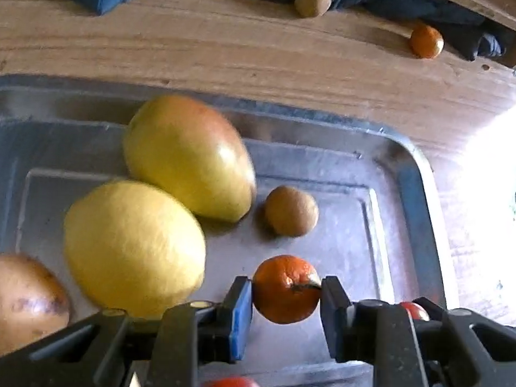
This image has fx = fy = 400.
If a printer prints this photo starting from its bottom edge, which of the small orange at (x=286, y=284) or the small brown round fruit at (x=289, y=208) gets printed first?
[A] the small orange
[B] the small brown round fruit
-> A
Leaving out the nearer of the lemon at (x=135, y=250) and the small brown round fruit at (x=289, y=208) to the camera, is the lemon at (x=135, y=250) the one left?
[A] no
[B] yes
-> A
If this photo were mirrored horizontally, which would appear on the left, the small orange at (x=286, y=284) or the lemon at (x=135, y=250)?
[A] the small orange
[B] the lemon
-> A
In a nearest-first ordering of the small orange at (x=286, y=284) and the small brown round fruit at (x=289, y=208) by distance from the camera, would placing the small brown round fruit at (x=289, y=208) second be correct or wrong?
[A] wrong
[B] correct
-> B
